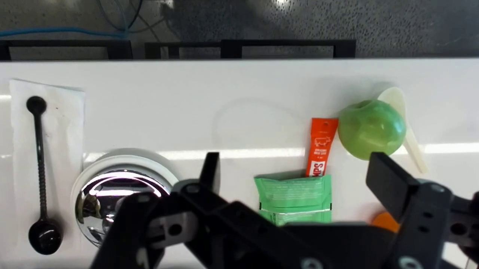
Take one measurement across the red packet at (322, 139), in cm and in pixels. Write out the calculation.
True span ≈ 7.6 cm
Edge pixels: (319, 176), (325, 118)
Apparent span = √((325 − 319)² + (176 − 118)²) = 58 px
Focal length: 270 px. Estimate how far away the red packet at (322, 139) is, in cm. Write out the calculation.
Distance = focal length × true span / apparent span = 270 × 7.6 / 58 = 35.4 cm
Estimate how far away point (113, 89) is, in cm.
32.9
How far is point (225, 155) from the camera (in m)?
0.361
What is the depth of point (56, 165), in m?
0.353
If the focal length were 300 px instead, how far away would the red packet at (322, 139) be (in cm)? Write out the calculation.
Distance = focal length × true span / apparent span = 300 × 7.6 / 58 = 39.3 cm
